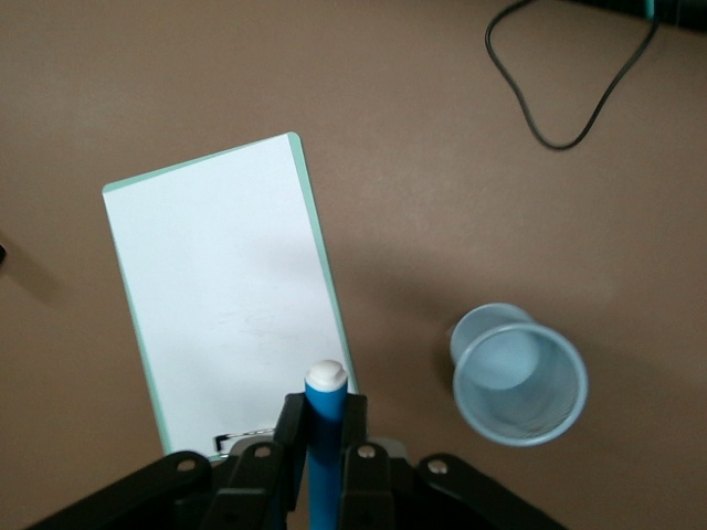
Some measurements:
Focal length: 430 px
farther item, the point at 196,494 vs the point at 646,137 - The point at 646,137
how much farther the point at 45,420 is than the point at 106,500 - 38.4 centimeters
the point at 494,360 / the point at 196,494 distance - 33.2 centimeters
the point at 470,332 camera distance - 35.2 centimeters
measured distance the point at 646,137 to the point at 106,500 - 44.1 centimeters
